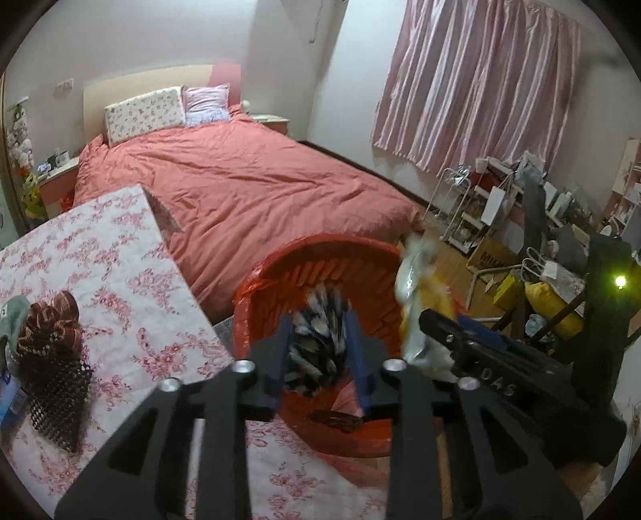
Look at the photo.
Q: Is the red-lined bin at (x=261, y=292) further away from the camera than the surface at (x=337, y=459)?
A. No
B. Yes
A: B
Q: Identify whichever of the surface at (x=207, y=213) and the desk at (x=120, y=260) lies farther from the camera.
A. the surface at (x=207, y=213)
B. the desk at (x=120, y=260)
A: A
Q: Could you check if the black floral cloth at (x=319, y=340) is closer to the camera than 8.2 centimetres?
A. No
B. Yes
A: A
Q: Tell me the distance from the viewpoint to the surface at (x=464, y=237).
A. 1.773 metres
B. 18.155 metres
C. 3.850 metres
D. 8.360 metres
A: A
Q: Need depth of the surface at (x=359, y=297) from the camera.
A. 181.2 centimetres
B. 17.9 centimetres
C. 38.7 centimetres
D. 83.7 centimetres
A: C
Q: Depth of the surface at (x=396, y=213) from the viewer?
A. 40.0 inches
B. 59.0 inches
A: A
